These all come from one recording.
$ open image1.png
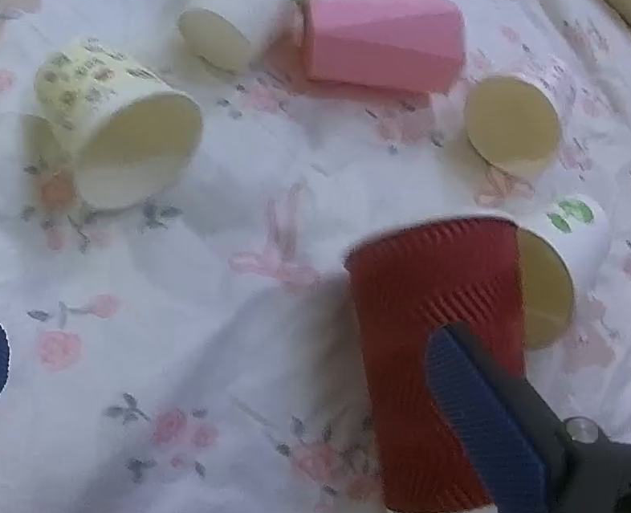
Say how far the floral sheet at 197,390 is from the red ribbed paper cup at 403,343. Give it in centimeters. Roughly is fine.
9 cm.
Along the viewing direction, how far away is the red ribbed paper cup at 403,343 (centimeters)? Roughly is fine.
20 cm.
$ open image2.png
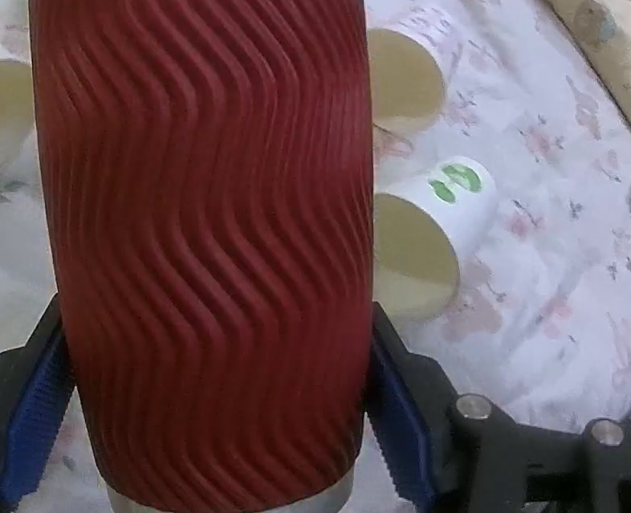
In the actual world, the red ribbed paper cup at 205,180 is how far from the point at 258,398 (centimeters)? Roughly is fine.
4 cm.
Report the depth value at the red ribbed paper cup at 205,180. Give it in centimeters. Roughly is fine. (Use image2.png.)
7 cm.
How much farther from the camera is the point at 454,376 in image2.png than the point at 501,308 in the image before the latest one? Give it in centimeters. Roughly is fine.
8 cm.
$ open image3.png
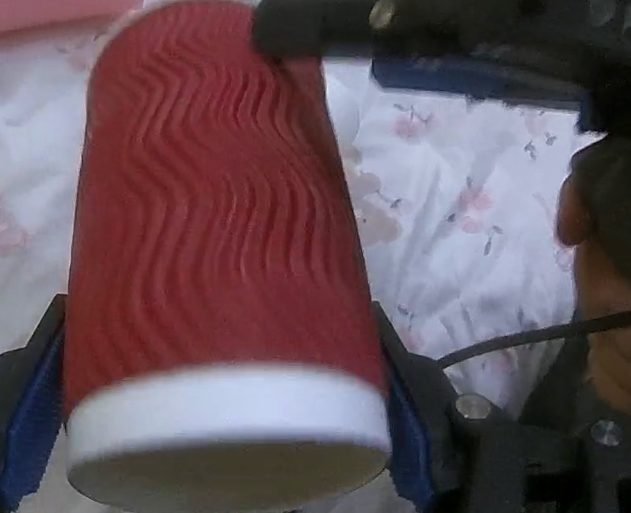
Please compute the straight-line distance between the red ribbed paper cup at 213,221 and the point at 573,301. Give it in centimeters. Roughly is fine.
31 cm.
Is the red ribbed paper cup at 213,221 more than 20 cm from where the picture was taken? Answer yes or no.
No.
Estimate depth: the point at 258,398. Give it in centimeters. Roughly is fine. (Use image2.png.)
8 cm.
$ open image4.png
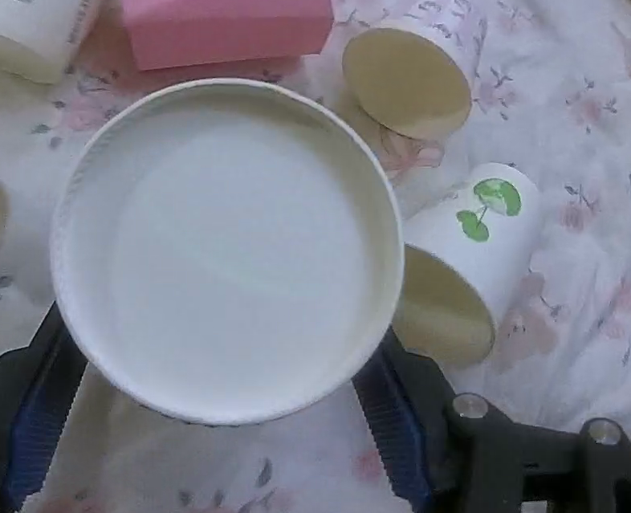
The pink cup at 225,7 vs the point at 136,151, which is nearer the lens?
The point at 136,151.
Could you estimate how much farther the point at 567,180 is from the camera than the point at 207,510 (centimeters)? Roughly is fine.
11 cm.
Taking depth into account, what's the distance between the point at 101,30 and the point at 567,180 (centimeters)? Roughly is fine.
30 cm.
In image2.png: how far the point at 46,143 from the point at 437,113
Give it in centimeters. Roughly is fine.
24 cm.
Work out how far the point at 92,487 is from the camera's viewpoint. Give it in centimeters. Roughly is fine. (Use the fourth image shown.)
18 cm.
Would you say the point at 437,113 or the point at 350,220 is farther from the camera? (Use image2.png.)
The point at 437,113.
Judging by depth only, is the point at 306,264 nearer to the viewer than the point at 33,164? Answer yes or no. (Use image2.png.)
Yes.
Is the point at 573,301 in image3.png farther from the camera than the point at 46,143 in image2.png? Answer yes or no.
Yes.
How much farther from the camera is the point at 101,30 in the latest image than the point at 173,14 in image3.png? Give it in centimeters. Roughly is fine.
10 cm.
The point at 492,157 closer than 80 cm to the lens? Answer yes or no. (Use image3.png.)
Yes.
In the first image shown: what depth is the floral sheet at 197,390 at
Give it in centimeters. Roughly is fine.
22 cm.
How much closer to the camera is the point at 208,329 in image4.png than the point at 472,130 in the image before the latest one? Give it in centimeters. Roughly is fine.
28 cm.
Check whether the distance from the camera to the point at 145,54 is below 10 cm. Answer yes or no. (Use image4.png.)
No.
